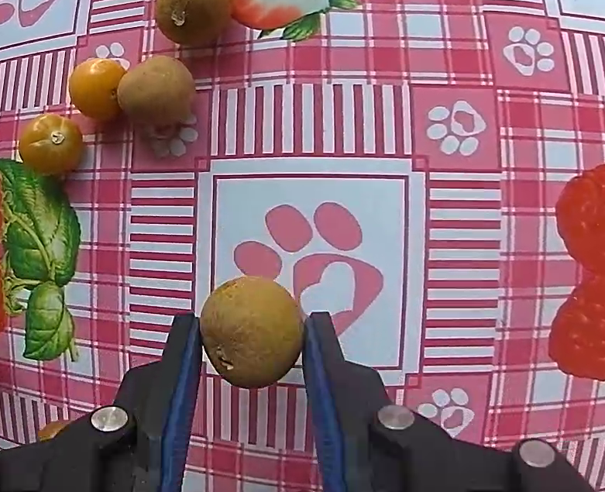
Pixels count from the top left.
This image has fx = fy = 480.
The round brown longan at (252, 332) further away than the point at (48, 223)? Nope.
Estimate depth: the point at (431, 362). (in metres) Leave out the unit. 0.151
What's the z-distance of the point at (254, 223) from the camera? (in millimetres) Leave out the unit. 156
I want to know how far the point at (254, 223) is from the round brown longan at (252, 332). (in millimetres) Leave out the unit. 54
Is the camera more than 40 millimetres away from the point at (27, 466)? Yep.
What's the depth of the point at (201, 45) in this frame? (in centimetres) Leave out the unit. 15.8
